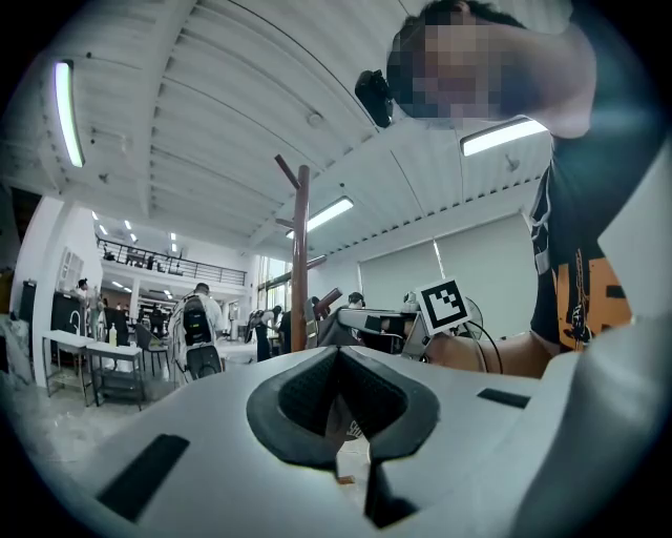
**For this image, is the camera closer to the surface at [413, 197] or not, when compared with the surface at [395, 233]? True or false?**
True.

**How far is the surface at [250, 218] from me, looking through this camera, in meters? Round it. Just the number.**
2.4

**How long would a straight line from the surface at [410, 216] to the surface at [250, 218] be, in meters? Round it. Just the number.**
2.8

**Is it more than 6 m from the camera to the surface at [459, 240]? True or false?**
False.

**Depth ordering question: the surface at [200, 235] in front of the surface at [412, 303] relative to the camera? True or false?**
False.

